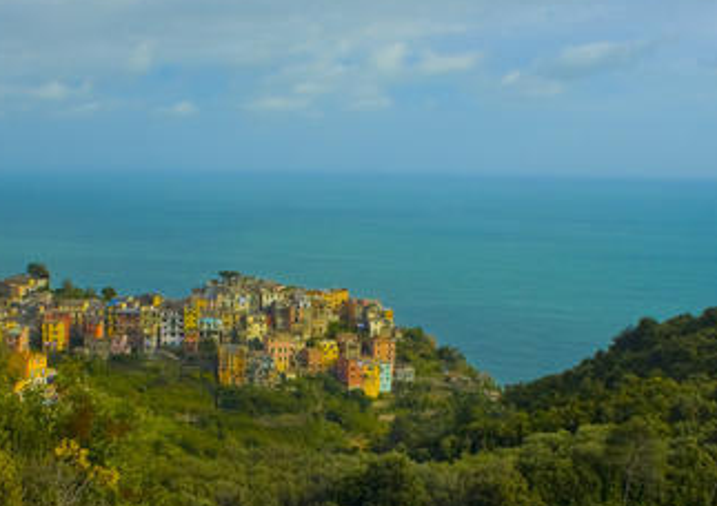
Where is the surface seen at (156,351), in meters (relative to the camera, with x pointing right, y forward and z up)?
(-11.76, 58.67, -5.78)

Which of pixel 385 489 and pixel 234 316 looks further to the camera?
pixel 234 316

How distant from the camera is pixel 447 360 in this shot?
66515mm

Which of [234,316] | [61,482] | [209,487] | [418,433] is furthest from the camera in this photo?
[234,316]

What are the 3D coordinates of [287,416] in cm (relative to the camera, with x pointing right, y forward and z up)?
(-328, 4642, -755)

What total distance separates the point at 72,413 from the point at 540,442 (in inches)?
763

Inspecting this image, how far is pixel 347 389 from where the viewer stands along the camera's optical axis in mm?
54690

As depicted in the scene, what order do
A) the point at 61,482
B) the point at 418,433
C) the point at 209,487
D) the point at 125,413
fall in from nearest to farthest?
the point at 61,482, the point at 125,413, the point at 209,487, the point at 418,433

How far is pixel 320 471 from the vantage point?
2689 cm

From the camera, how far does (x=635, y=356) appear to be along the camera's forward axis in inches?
1786

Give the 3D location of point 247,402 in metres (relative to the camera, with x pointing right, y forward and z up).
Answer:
(-5.32, 48.23, -7.20)

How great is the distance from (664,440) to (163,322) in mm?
38422

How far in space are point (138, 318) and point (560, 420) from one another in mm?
32745

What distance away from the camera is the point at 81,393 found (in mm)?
12907

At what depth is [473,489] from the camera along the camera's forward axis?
25.1 m

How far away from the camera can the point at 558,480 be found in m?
26.2

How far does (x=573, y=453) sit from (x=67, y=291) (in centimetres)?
4909

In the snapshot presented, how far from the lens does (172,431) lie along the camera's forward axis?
118 feet

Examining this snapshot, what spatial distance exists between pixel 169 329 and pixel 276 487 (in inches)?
1480

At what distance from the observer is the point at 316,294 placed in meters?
73.1

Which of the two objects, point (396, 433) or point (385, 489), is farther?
point (396, 433)

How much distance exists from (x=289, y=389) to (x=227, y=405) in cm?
494

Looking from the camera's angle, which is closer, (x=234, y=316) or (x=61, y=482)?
(x=61, y=482)
